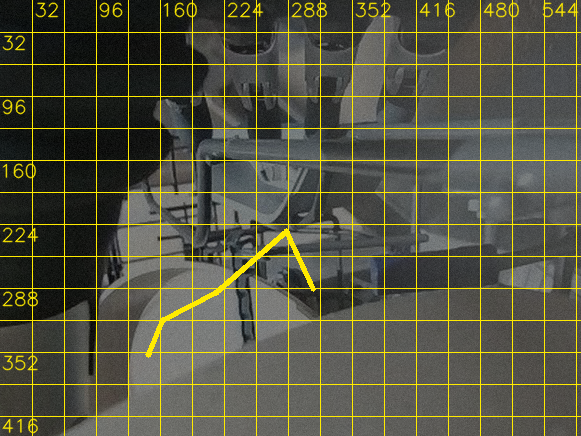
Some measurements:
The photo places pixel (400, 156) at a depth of 0.072m.
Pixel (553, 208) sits 0.069m from the camera.
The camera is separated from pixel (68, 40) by 0.053m.
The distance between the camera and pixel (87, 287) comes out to 0.078m.
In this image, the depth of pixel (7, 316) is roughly 0.070m.
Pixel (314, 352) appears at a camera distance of 0.064m.
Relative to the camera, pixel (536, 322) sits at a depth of 0.076m.
